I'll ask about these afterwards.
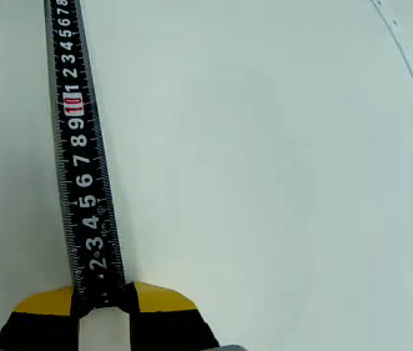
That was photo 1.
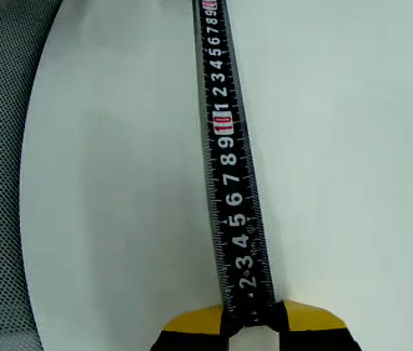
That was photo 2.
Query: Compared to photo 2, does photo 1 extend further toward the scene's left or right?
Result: right
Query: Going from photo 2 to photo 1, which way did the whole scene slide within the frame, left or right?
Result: left
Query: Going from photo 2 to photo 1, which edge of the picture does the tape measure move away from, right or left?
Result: right
